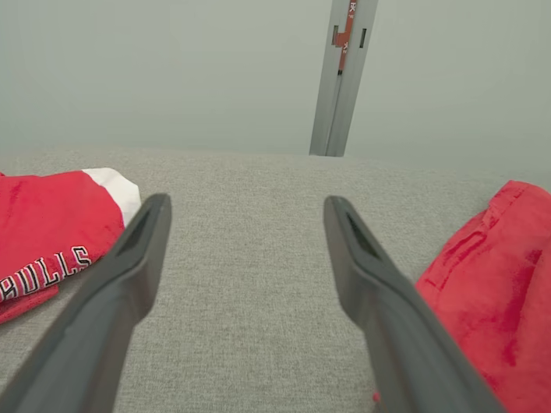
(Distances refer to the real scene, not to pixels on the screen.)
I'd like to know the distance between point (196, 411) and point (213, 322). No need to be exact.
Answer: 6 cm
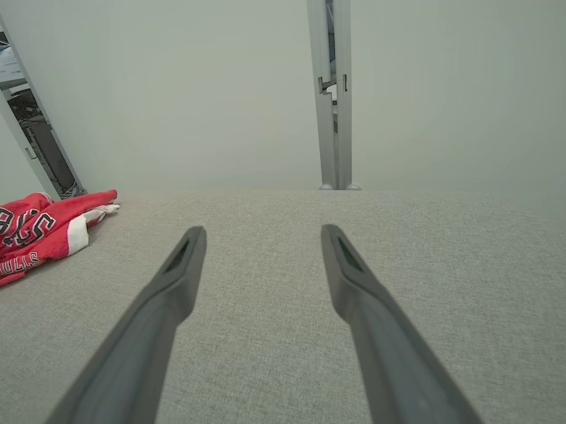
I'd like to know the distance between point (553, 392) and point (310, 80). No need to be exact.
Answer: 63 cm
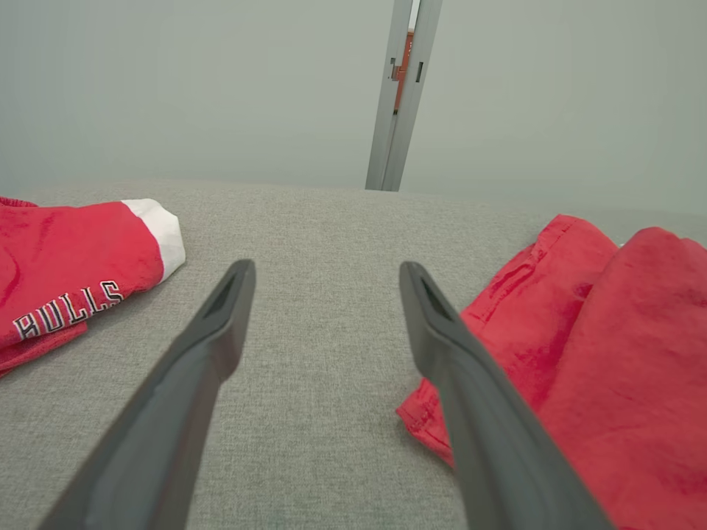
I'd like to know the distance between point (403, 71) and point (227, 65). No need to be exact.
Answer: 32 cm
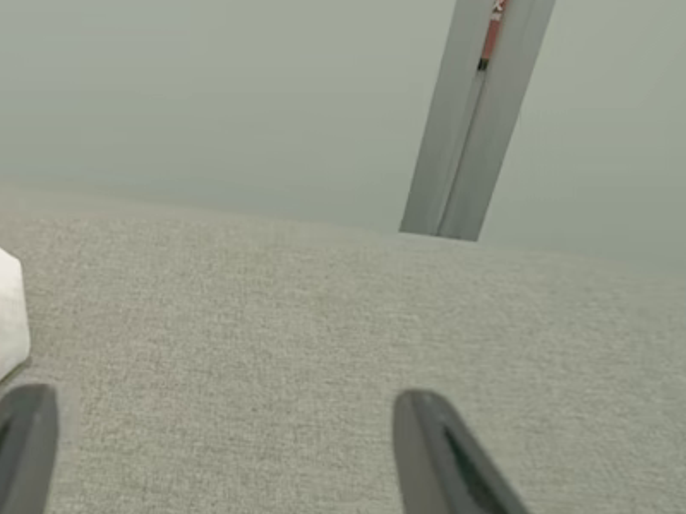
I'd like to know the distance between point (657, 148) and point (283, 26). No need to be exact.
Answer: 35 cm
